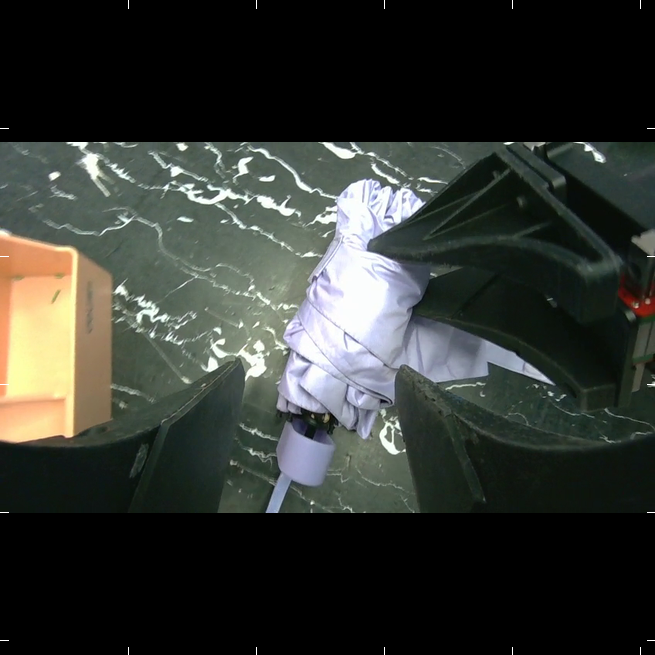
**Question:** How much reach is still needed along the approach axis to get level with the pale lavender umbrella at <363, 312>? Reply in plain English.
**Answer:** Only counting the approach direction, the pale lavender umbrella at <363, 312> is forward of the fingertip plane by 1.6 inches.

